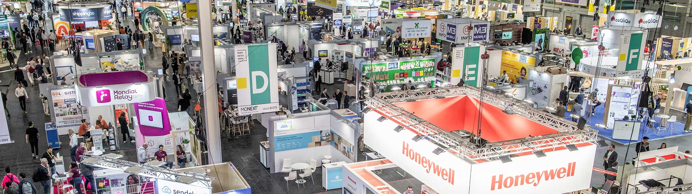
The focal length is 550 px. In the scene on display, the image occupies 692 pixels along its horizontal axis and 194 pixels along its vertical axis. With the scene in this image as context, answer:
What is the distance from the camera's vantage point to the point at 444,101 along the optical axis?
9.77 m

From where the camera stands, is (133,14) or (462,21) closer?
(462,21)

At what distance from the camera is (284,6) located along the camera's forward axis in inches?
1463

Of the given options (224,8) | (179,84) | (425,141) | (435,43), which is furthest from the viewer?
(224,8)

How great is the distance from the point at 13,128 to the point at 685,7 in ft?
85.5

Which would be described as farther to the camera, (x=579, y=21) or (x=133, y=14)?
(x=133, y=14)

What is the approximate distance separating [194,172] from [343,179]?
2.67 meters

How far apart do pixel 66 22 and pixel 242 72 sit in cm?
1731

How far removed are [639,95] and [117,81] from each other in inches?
528

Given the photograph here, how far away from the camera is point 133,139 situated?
1458cm

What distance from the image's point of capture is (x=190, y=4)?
25766 mm

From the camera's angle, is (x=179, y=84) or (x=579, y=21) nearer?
(x=179, y=84)

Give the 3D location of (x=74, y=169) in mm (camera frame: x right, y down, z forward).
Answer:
(-5266, 1415, 10758)

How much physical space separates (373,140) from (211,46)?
3.83 metres

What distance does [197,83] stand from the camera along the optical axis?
18234 mm

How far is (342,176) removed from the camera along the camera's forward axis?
10398mm

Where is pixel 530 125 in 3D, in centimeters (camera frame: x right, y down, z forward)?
(277, 43, 830)

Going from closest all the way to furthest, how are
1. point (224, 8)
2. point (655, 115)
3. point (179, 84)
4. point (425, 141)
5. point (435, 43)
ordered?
1. point (425, 141)
2. point (655, 115)
3. point (179, 84)
4. point (435, 43)
5. point (224, 8)

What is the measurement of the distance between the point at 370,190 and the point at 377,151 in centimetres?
106

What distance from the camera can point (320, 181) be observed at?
12.4 metres

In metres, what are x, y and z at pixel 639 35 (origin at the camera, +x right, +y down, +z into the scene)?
(7.67, -1.61, 14.48)

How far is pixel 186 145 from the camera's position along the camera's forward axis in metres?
12.8

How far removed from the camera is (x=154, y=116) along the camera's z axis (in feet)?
39.6
